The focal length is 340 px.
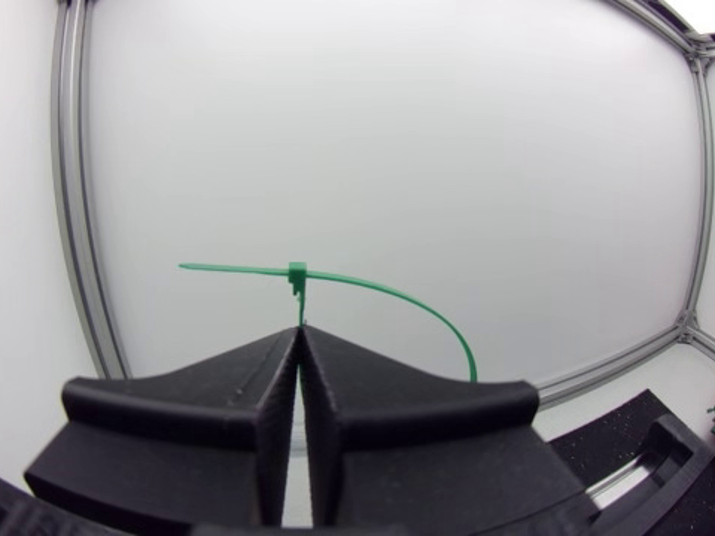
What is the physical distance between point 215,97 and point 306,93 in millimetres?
109

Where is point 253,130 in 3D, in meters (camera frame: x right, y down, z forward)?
(-0.117, -0.160, 0.355)

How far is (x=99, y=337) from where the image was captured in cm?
35.3

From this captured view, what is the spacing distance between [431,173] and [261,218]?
21.7 centimetres

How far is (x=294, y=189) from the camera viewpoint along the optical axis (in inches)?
15.17

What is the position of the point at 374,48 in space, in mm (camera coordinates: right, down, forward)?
(31, -261, 345)

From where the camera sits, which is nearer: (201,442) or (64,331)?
(201,442)

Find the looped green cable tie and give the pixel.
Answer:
(298,274)

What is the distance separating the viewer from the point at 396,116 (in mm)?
377

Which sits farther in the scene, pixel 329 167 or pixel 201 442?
pixel 329 167

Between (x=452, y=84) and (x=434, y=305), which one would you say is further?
(x=434, y=305)

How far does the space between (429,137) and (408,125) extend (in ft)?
0.101

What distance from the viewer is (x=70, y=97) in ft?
0.855

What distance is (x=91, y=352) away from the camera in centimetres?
35.7

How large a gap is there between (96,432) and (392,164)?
0.399 metres

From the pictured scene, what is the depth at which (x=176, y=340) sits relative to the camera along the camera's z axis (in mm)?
423

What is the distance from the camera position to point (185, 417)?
1.40 inches

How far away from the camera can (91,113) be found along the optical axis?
304 mm
